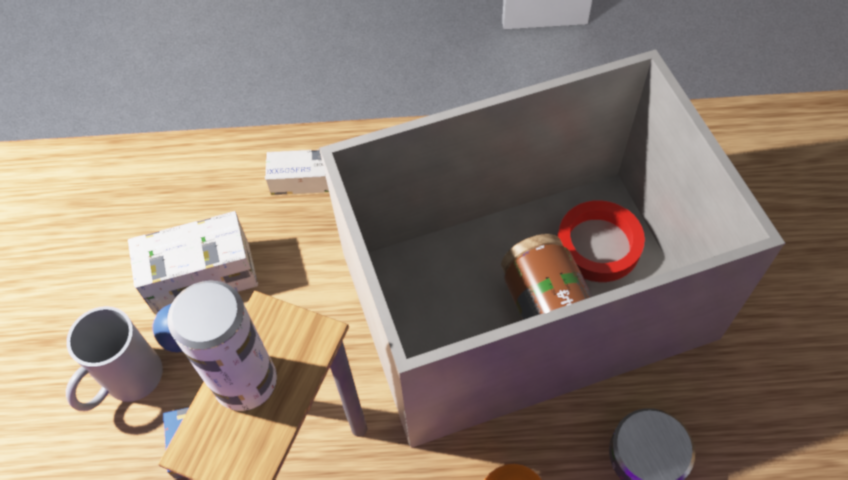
From the camera's point of view, which is nearer: the can seen at [223, 344] or the mug seen at [118, 372]? The can
depth from camera for point [208, 249] 38.2 in
distance camera the box seen at [191, 259] 37.9 in
